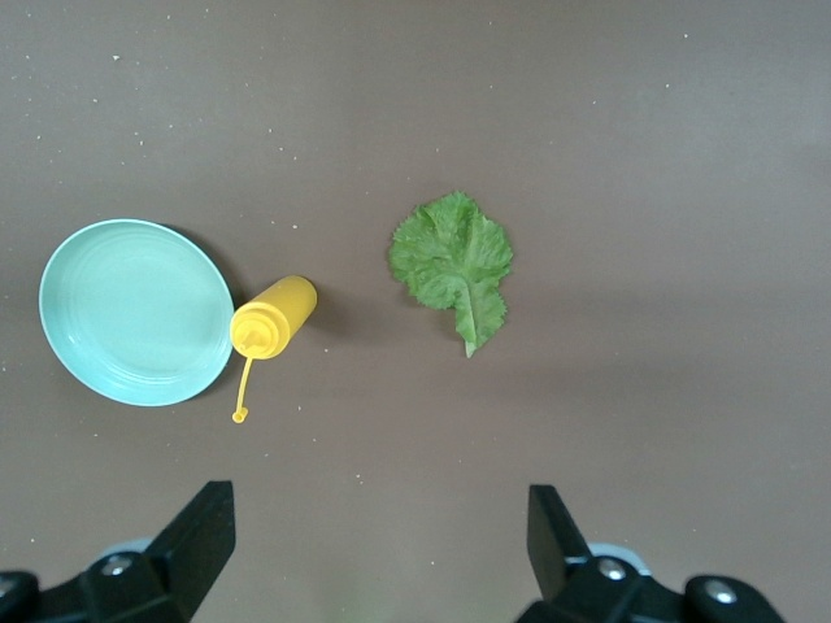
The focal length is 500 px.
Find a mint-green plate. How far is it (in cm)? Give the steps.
Pixel: (136, 308)
Edge pixels: (129, 403), (141, 221)
Apparent size = sqrt((141 - 129)^2 + (403 - 221)^2) = 182 px
Real size: about 19.7 cm
Distance = focal length * real size / apparent size = 500 * 19.7 / 182 = 54.1 cm
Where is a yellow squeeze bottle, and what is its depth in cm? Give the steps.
Pixel: (264, 325)
Edge pixels: (230, 325), (277, 355)
Apparent size = sqrt((277 - 230)^2 + (355 - 325)^2) = 56 px
Real size: about 4.2 cm
Distance = focal length * real size / apparent size = 500 * 4.2 / 56 = 37.5 cm
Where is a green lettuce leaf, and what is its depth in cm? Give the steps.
Pixel: (451, 253)
Edge pixels: (413, 214), (504, 313)
Apparent size = sqrt((504 - 413)^2 + (313 - 214)^2) = 134 px
Real size: about 14.2 cm
Distance = focal length * real size / apparent size = 500 * 14.2 / 134 = 53.0 cm
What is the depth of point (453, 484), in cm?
59.3
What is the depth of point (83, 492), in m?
0.589
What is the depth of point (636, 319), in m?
0.546
